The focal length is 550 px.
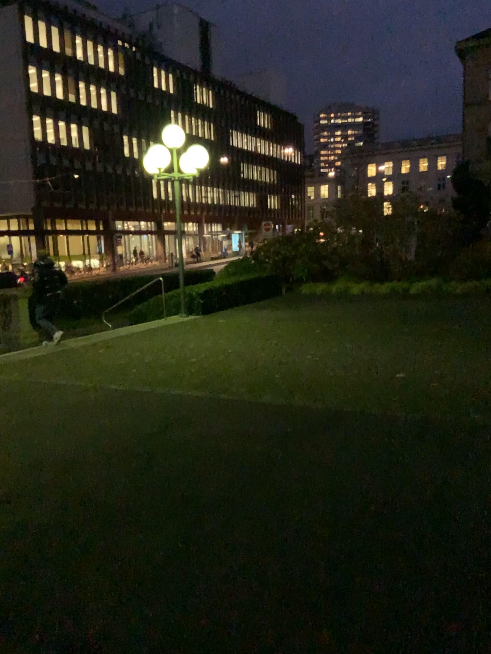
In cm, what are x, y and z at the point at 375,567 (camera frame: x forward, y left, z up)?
(264, -64, -120)

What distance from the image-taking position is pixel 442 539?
2.86 m

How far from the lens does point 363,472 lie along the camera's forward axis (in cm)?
369

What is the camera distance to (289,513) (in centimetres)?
319

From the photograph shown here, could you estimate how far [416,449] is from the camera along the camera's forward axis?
158 inches

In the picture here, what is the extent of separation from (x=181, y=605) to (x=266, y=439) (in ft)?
6.71

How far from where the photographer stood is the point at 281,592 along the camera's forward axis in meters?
2.48

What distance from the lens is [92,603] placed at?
2469 millimetres

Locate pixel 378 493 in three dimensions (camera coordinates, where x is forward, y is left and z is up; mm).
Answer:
(3393, -834, -1079)

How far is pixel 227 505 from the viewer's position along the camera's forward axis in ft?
10.9

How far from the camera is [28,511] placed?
11.1 feet

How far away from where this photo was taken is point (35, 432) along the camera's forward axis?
487cm

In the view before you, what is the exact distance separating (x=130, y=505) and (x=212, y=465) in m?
0.74

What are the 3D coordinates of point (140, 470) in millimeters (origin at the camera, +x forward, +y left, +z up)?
(3900, 742, -1075)
